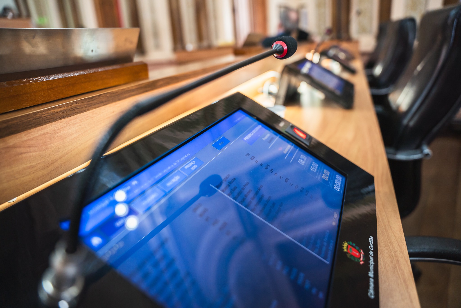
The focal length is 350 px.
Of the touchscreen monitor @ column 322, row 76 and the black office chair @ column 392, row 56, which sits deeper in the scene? It would be the black office chair.
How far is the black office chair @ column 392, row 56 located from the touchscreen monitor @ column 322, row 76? ~3.9 feet
